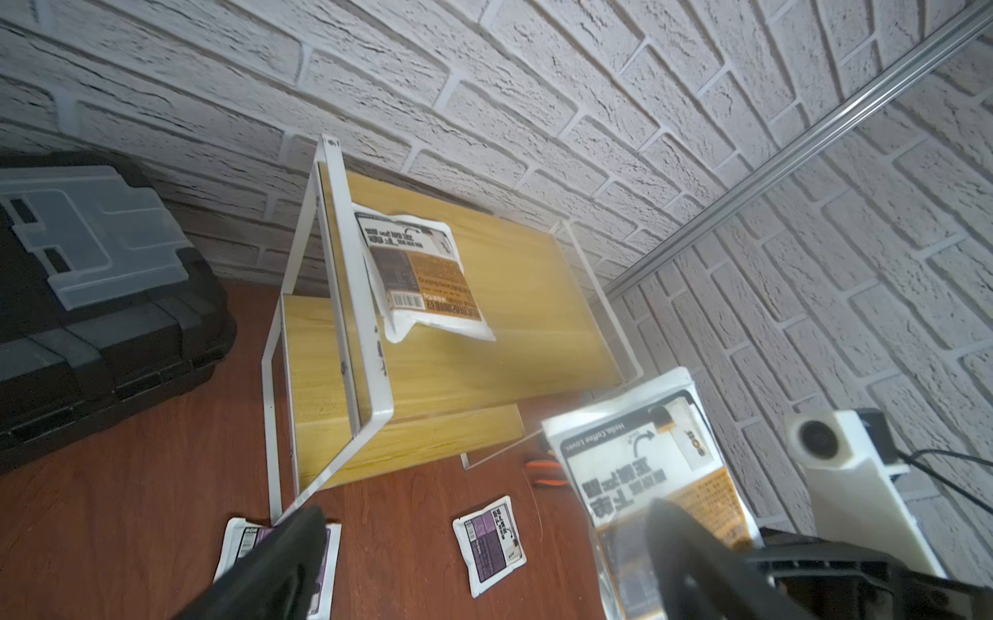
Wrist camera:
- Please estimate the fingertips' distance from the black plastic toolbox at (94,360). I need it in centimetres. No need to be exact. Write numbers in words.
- thirty-five centimetres
